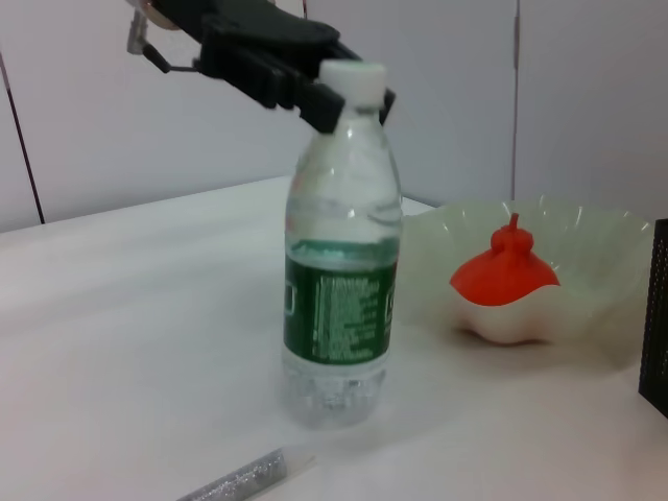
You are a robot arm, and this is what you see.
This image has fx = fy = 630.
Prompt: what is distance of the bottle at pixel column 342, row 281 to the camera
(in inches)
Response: 12.8in

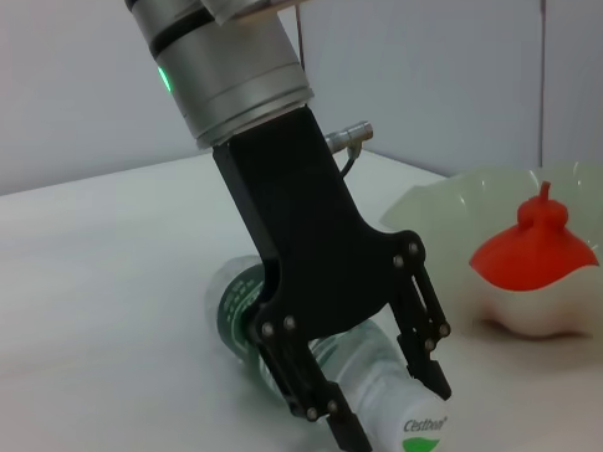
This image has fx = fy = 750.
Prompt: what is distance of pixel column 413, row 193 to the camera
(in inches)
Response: 21.2in

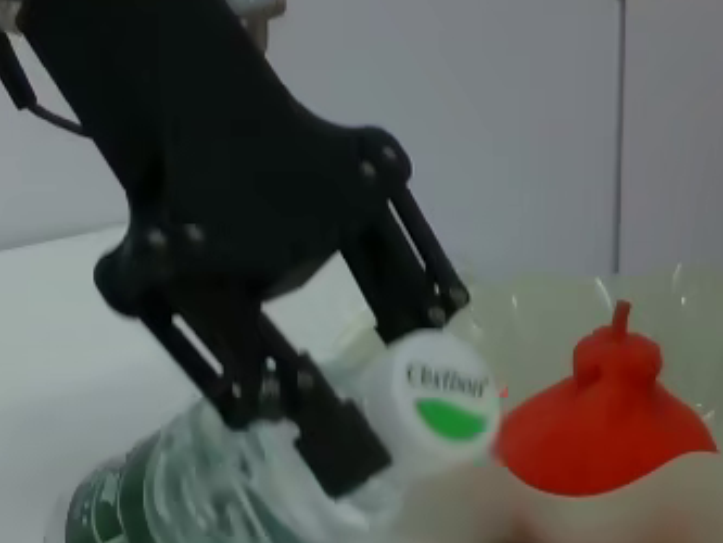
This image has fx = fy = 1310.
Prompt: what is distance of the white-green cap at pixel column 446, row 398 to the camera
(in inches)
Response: 12.5in

